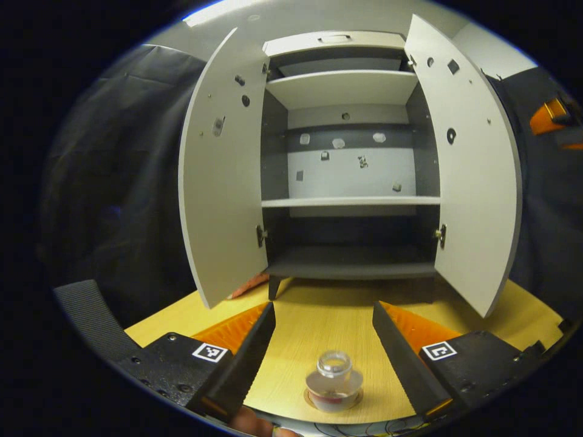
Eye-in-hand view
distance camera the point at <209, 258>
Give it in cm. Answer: 31.6 centimeters
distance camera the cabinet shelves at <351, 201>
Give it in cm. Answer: 41.1 centimeters
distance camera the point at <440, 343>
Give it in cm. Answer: 5.5 centimeters
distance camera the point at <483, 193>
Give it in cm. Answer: 19.1 centimeters
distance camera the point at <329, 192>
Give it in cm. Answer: 71.0 centimeters
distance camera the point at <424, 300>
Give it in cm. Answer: 41.3 centimeters
